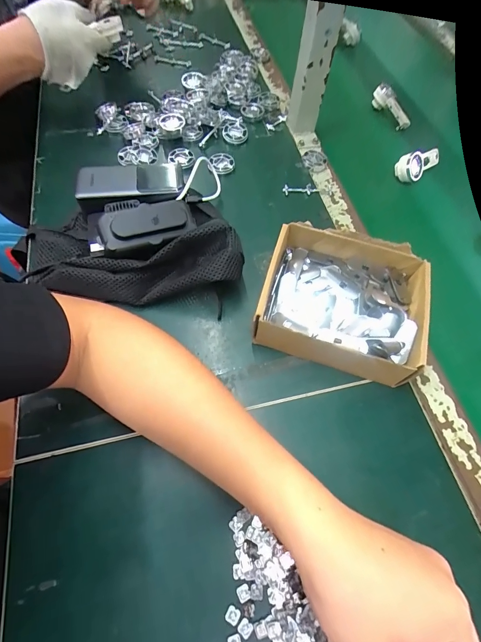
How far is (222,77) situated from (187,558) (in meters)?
0.721

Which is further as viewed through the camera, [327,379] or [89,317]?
[327,379]

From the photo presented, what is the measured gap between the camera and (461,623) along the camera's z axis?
0.181m

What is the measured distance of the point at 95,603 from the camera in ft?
0.839

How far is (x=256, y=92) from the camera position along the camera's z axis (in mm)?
593

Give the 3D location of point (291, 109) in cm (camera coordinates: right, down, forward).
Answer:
(8.4, -34.9, 53.1)

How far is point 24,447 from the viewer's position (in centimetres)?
30.4

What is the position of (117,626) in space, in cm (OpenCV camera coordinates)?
(-9.5, 23.6, 24.9)

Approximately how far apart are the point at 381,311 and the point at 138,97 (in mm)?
510

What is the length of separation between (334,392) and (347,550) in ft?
0.511

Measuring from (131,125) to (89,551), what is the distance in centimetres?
55.8

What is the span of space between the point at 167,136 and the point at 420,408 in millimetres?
512

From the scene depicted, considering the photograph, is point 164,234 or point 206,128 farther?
point 206,128

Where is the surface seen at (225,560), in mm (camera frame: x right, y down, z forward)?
(-13, 201, 272)

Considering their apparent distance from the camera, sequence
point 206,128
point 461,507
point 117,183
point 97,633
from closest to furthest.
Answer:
point 97,633
point 461,507
point 117,183
point 206,128

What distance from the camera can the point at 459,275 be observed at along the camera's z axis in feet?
1.636

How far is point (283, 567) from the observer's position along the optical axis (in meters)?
0.268

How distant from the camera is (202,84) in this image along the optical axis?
23.15 inches

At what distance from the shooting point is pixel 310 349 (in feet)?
1.083

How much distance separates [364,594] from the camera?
0.631ft

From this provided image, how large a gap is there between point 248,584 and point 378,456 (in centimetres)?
15.8

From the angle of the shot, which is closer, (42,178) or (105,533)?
(105,533)

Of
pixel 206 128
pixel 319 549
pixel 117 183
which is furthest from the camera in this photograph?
pixel 206 128
